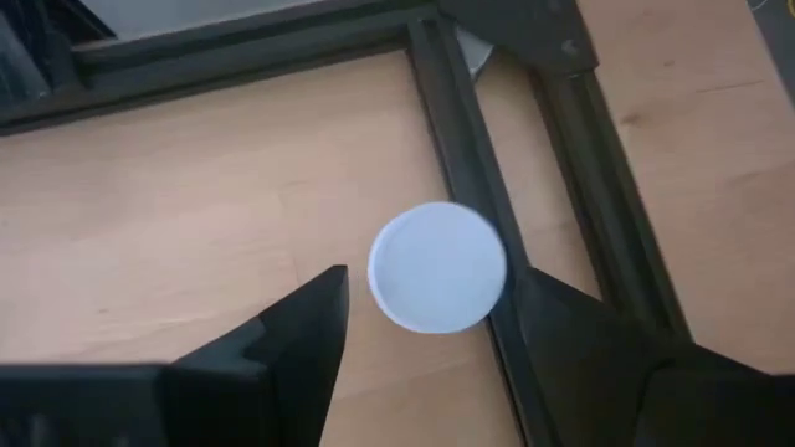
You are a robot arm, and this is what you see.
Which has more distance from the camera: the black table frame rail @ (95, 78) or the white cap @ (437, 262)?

I'd go with the black table frame rail.

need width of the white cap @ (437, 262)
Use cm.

Close to 3.6 centimeters.

